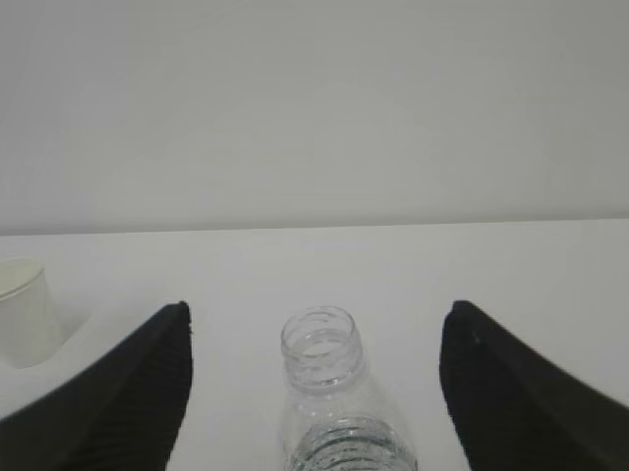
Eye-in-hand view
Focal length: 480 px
**Assess if the point at 456,200 is at a larger distance from the camera than the point at 330,354. Format: JSON**
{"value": true}

**Which is farther from the spot the photo was taken from, the point at 6,298 or the point at 199,22? Format: JSON**
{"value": "point at 199,22"}

**Distance, the point at 6,298 to the point at 456,200 in m? Format: JSON**
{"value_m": 0.455}

**please estimate depth for the point at 577,84
(Unit: m) Format: JSON**
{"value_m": 0.471}

